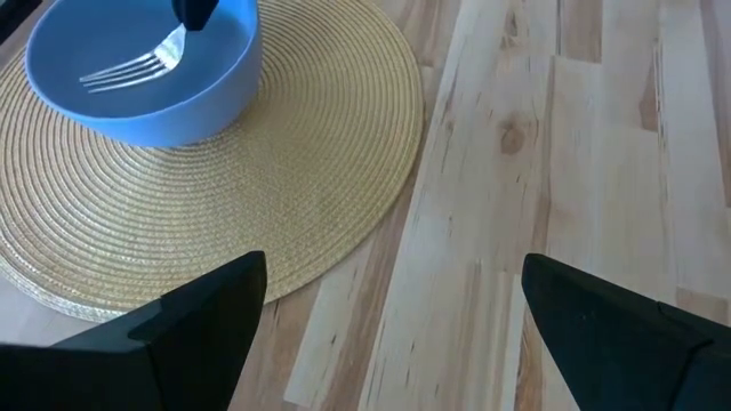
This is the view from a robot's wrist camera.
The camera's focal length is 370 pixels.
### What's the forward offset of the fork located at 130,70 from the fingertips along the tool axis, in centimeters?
Around 21.4 cm to go.

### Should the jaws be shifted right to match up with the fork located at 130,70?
No.

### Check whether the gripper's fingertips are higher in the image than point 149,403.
Yes.

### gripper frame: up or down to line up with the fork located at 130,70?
Go up.

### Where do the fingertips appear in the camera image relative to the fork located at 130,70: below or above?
In the camera image, the fingertips are below the fork located at 130,70.

